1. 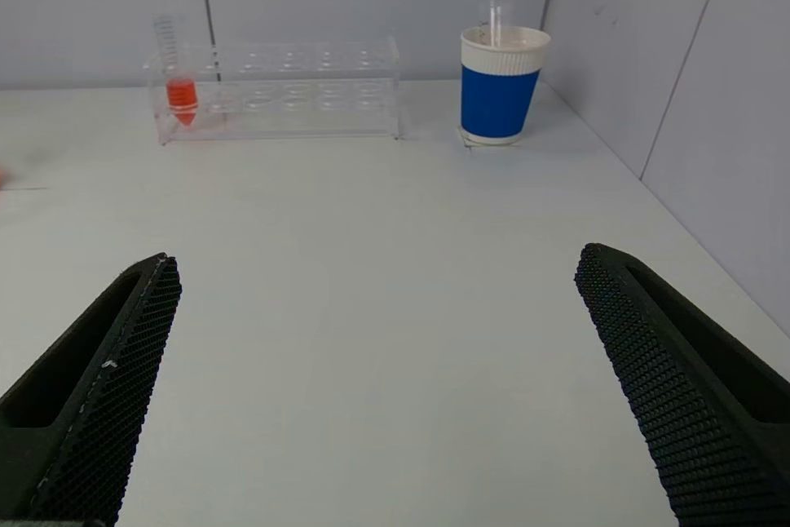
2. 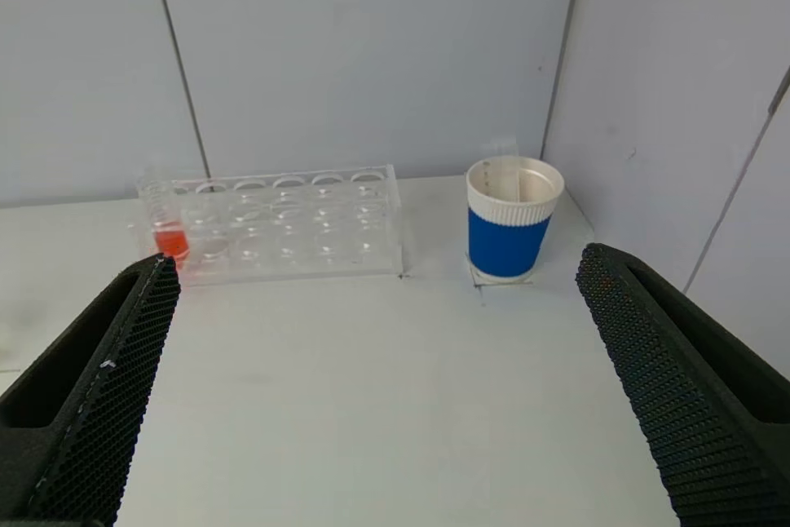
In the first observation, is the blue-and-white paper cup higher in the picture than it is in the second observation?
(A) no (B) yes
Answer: (B) yes
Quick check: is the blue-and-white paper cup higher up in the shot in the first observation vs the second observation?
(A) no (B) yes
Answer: (B) yes
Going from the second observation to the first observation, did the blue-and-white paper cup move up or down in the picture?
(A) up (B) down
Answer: (A) up
